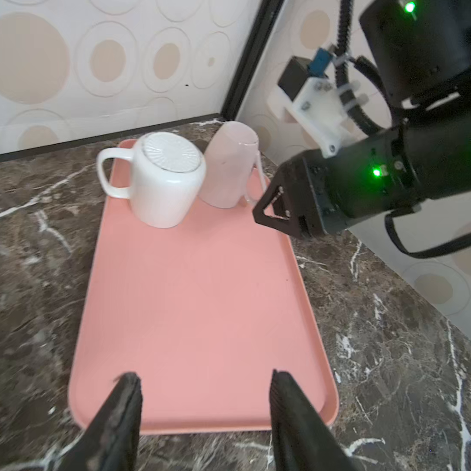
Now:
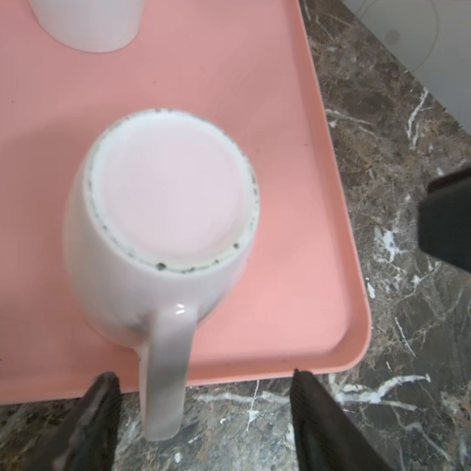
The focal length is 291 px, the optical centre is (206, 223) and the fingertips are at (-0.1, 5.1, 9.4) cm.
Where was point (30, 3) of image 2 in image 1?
[131, 204]
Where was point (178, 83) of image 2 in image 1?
[208, 242]
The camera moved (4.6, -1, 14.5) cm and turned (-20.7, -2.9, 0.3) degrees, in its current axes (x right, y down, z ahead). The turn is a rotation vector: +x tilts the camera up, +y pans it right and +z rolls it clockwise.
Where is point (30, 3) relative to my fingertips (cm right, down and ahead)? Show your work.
Same point in image 1: (131, 204)
Lens distortion: small
Without the rotation = (131, 204) rotated by (20.7, 2.9, -0.3) degrees = (140, 92)
Shift in x = 140 - 30 = 110 px
Pixels from centre = 140 - 206 = -66 px
Depth = (focal length * move right - pixels from centre * move ahead) / shift = (291 * 4.6 - (-66) * 14.5) / 110 = (1338.6 - (-957)) / 110 = 2295.6 / 110 = 20.9 cm
Right of the camera ~ -12.7 cm
Down from the camera ~ -14.9 cm
From the fingertips = (right, down, depth) - fingertips = (-12.7, -14.9, 20.9) - (-0.1, 5.1, 9.4) = (-12.6, -20.0, 11.5) cm
Between the fingers? no
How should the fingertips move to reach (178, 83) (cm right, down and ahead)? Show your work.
Same point in image 1: (208, 242)
Lens distortion: small, but non-square pixels can throw off triangulation
Depth ~ 23.4 cm
Right of the camera ~ -2.2 cm
Down from the camera ~ -10.6 cm
From the fingertips = (right, down, depth) - fingertips = (-2.2, -10.6, 23.4) - (-0.1, 5.1, 9.4) = (-2.1, -15.7, 14.0) cm
Between the fingers? no
